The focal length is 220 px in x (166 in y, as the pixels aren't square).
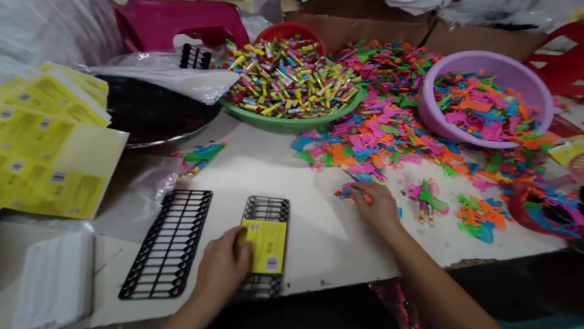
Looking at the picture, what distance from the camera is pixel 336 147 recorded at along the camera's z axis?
537 millimetres

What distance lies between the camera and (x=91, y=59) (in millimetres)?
498

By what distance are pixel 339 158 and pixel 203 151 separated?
0.318 meters

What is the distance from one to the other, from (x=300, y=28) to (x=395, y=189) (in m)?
0.667

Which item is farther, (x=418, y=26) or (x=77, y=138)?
(x=418, y=26)

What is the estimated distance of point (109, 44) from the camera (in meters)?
0.552

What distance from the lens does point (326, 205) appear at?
1.531 ft

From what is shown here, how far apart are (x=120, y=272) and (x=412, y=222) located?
1.735ft

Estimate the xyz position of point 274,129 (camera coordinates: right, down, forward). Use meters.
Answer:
(-0.037, -0.108, 0.492)

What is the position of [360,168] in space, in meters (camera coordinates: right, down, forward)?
(0.167, 0.012, 0.517)

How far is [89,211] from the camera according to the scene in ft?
1.376

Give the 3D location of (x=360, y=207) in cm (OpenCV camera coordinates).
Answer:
(12.2, 9.7, 38.2)

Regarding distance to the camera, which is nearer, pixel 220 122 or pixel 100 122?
pixel 100 122

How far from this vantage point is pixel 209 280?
312 millimetres

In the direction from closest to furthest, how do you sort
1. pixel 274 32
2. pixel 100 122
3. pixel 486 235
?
pixel 100 122 → pixel 486 235 → pixel 274 32

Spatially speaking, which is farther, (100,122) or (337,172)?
(337,172)

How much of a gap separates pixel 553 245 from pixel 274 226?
60.0 centimetres

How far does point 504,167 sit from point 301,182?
1.854 feet

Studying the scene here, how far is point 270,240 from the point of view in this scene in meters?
0.401

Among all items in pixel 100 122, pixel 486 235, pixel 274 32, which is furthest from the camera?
pixel 274 32

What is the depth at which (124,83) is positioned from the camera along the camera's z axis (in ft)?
1.165

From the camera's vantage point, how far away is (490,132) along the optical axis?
0.466m

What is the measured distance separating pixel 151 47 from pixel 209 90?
0.280 m
